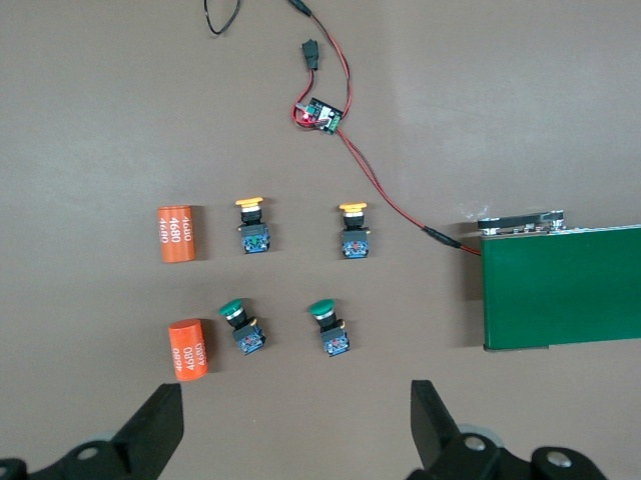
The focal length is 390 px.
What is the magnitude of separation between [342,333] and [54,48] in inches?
22.99

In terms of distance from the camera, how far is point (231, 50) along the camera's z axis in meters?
0.545

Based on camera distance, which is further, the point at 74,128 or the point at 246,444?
the point at 246,444

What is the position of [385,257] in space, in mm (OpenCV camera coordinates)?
(91, 20, 577)

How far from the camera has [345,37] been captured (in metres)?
0.537

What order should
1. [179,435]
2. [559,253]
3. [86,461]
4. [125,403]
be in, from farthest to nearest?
[125,403], [559,253], [179,435], [86,461]

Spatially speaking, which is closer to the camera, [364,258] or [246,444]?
[364,258]

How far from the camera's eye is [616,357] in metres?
0.582

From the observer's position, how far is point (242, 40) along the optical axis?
543mm

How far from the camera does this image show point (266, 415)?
2.026 ft

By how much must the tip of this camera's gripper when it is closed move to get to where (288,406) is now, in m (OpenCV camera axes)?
(-0.045, 0.196, 0.450)

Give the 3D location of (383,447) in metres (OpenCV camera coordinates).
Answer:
(0.095, 0.325, 0.616)

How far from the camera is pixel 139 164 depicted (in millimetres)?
573

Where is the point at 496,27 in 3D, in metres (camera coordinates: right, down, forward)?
(0.237, -0.298, 0.527)

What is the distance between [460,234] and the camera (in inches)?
22.33

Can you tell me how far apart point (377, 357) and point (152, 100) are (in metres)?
0.508

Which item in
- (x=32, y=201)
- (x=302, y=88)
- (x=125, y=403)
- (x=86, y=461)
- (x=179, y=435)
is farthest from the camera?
(x=125, y=403)

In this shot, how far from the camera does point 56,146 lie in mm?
573

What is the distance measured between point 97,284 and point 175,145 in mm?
250

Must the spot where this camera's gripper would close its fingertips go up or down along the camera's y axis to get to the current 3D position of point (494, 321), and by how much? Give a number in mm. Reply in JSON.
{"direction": "down", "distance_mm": 40}

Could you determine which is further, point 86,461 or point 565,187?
point 565,187

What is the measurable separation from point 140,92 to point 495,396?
70.1 centimetres

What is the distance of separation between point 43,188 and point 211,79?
0.306m

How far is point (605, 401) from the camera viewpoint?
1.942ft

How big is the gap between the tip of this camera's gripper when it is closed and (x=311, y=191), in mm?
428

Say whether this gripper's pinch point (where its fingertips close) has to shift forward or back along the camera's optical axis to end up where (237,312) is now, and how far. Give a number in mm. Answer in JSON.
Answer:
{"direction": "forward", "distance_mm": 407}

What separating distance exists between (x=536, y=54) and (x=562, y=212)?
0.221m
